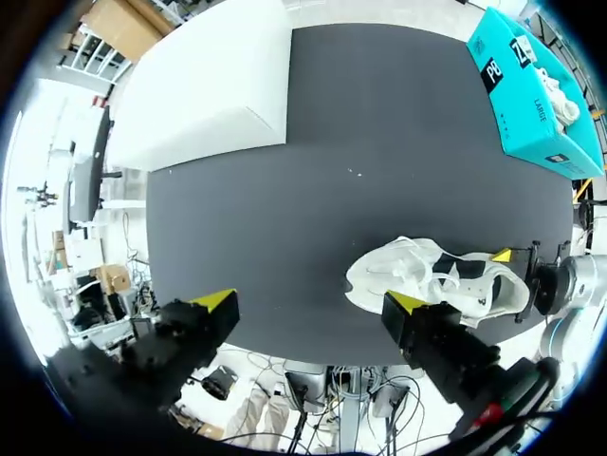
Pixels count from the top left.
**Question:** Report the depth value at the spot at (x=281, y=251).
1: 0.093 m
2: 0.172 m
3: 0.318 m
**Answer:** 3

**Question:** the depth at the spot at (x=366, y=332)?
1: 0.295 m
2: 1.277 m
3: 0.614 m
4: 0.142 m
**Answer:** 1

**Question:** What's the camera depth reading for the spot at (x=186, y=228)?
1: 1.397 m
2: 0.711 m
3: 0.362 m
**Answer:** 3

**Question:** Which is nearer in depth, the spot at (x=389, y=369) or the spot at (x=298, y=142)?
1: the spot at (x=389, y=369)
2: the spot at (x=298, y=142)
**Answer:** 2

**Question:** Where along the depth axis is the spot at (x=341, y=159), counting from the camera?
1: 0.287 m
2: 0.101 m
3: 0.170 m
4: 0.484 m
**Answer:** 1

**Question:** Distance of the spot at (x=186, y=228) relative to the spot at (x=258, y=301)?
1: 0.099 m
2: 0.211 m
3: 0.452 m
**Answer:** 2

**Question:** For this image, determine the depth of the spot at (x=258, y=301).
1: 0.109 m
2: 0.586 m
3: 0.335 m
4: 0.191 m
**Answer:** 3

